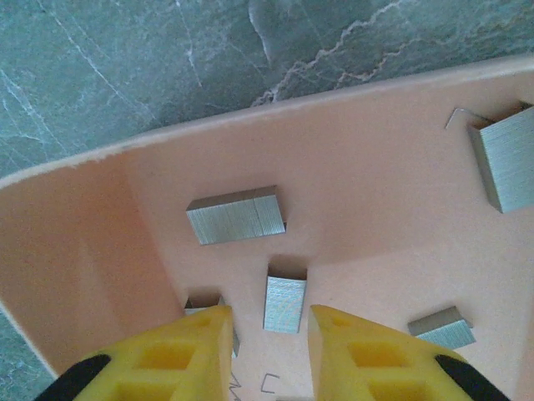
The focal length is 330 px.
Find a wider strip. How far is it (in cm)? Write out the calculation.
Location: (236, 215)
Endpoints: (191, 225), (279, 209)
Span in pixels = sqrt((279 - 191)**2 + (225 - 209)**2) = 89 px
Physical span ~ 2.6 cm
Distance = focal length * physical span / span in pixels = 330 * 2.6 / 89 = 9.6 cm
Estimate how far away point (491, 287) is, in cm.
10.3
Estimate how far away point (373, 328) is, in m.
0.07
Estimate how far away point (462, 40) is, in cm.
7.3
